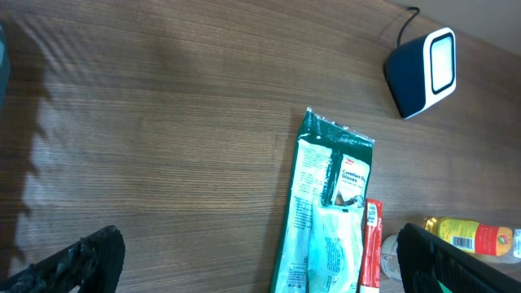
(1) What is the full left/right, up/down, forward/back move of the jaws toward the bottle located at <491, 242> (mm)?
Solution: 316 mm right, 204 mm down and 195 mm forward
